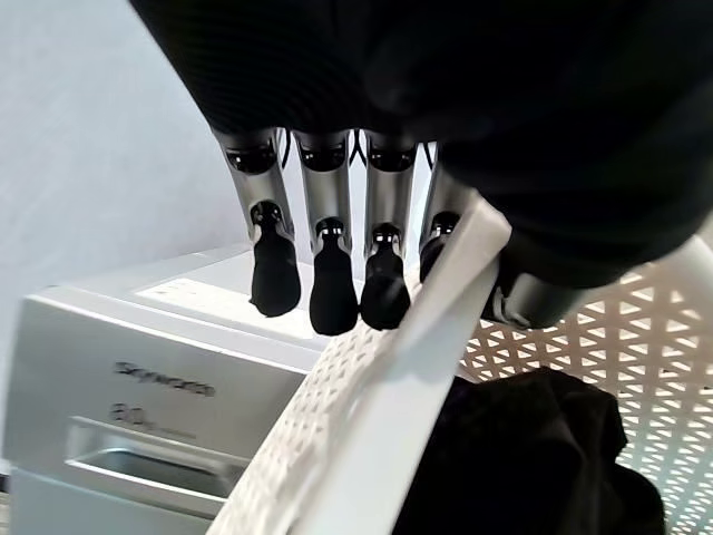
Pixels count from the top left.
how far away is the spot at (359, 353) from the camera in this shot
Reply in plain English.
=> I'd estimate 16.5cm.
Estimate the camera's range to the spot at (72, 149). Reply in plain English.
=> It's about 68.0cm away.
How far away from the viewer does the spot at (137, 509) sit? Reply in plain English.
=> That's 27.6cm.
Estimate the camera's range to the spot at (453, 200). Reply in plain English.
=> It's 10.8cm away.
